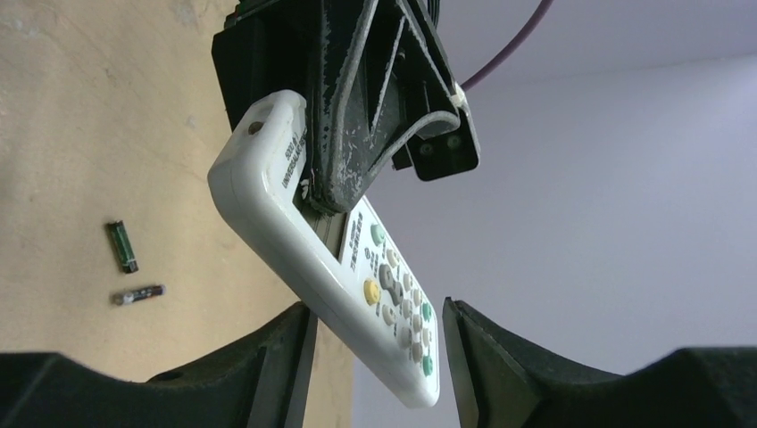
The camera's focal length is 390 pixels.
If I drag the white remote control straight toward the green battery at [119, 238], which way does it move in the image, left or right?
Left.
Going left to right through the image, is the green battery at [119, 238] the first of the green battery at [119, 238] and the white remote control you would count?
Yes.
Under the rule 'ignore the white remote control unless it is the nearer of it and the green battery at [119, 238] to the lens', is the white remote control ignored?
No.
